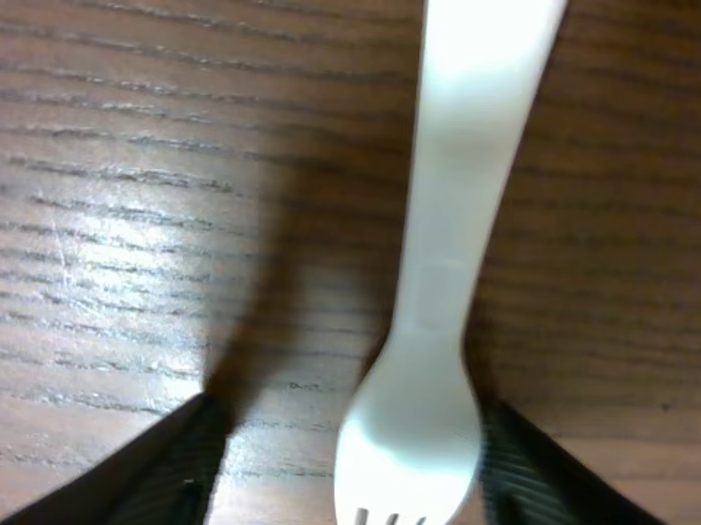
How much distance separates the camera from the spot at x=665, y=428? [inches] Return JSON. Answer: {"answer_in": 4}
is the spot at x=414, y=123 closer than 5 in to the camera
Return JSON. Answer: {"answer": true}
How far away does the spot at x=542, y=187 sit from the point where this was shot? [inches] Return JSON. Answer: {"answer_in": 3}
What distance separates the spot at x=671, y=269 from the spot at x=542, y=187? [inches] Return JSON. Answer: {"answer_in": 1}
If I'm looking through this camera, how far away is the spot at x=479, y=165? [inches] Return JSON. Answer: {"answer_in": 3}
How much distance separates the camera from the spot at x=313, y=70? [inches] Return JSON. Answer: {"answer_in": 3}
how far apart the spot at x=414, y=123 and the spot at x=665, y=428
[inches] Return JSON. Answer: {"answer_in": 3}
